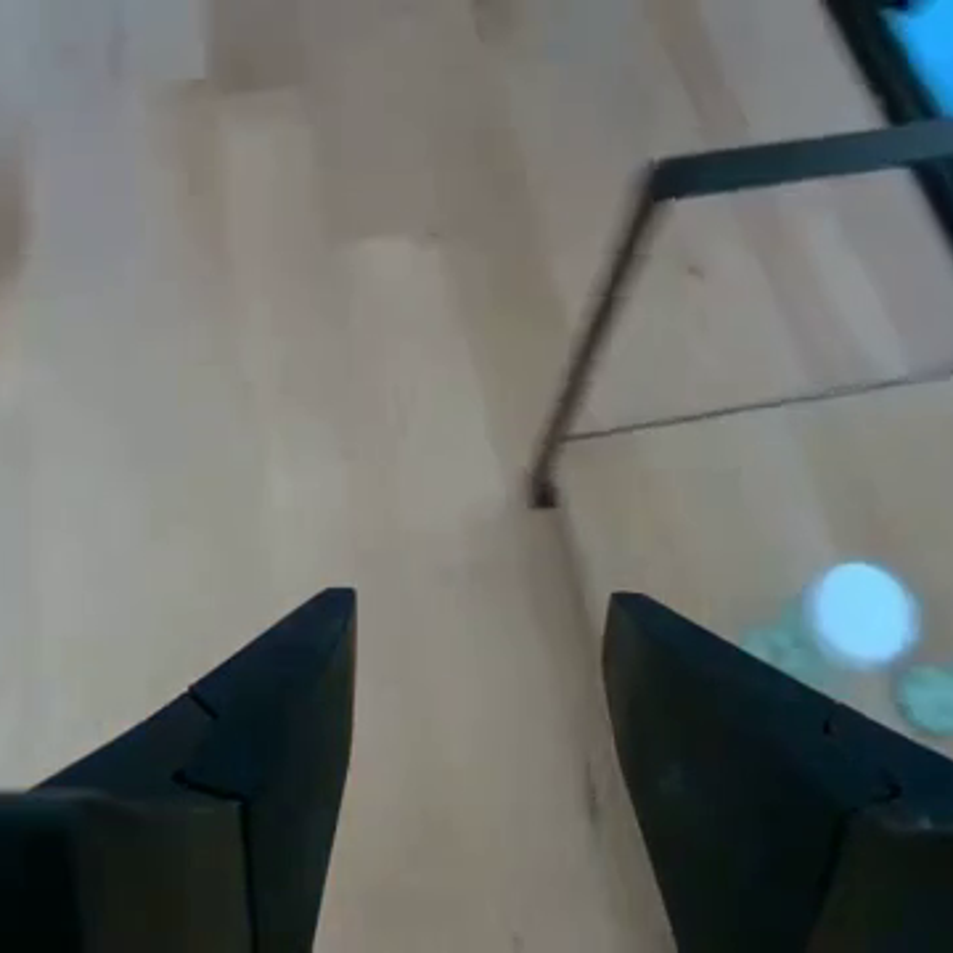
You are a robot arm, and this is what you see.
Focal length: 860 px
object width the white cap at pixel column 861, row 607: 2.7 cm.
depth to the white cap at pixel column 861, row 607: 22.4 cm.
